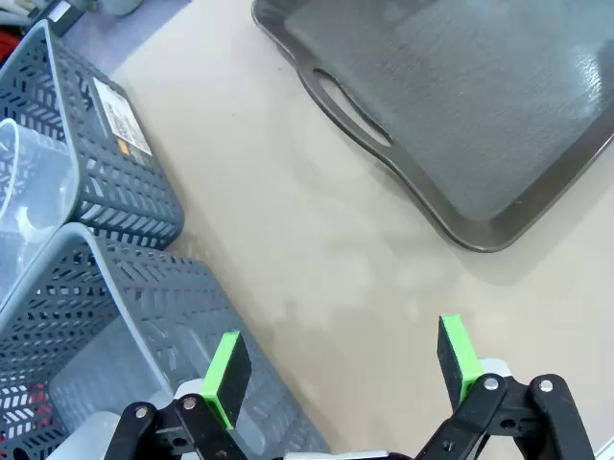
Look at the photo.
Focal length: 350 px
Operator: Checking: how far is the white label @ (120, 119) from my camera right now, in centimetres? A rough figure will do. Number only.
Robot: 26
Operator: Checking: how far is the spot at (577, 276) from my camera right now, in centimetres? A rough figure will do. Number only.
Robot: 21
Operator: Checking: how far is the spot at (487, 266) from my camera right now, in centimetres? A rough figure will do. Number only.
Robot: 22
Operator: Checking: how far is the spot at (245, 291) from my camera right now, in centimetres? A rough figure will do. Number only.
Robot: 26
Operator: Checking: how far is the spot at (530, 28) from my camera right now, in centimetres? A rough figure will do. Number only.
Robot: 22
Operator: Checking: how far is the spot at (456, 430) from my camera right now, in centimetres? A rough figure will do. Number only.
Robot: 8
